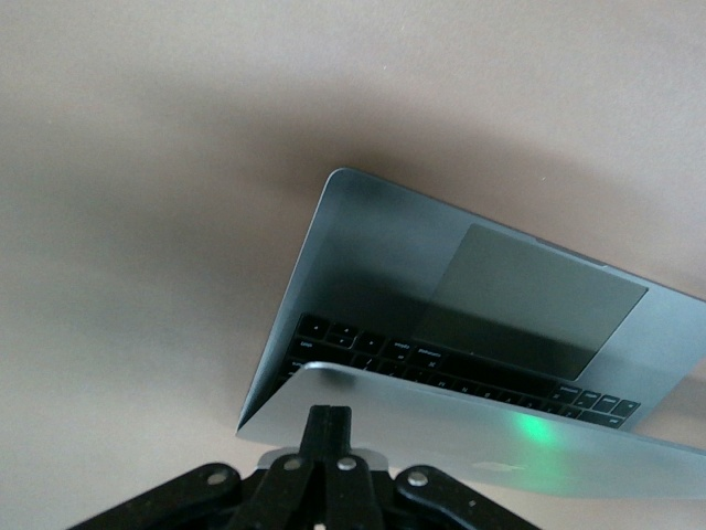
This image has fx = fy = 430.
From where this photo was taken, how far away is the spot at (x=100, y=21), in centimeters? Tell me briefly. From the viewpoint of this photo, the spot at (x=100, y=21) is 18.4 centimeters away.
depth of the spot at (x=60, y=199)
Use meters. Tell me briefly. The spot at (x=60, y=199) appears at a camera distance of 0.220 meters.
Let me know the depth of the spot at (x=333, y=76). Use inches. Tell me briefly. The camera sees the spot at (x=333, y=76) at a depth of 8.0 inches.
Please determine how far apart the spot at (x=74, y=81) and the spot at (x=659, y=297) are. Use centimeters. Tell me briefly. As the crow flies, the spot at (x=74, y=81) to the spot at (x=659, y=297) is 35.8 centimeters.
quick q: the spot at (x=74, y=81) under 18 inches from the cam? Yep.
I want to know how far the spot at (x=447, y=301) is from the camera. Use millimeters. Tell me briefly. Along the camera's viewing axis, the spot at (x=447, y=301) is 266 millimeters out.
